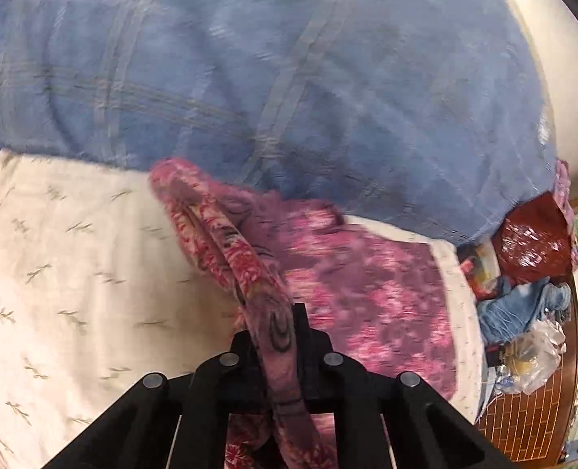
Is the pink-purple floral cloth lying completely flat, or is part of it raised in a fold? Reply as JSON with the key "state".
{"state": "part raised in a fold"}

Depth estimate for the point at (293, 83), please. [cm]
approximately 18.7 cm

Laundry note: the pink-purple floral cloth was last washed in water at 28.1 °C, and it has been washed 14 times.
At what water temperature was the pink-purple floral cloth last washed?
It was last washed at 28.1 °C.

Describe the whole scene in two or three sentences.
A black gripper is at a pink-purple floral cloth lying on a cream fabric with a small leafy print. A large blue item with faded lines fills the top of the view. At the right edge, bags and bits of cloth sit by a brown woven surface.

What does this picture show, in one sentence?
It shows a black gripper handling a patterned cloth on a light printed fabric, with a large blue item behind it.

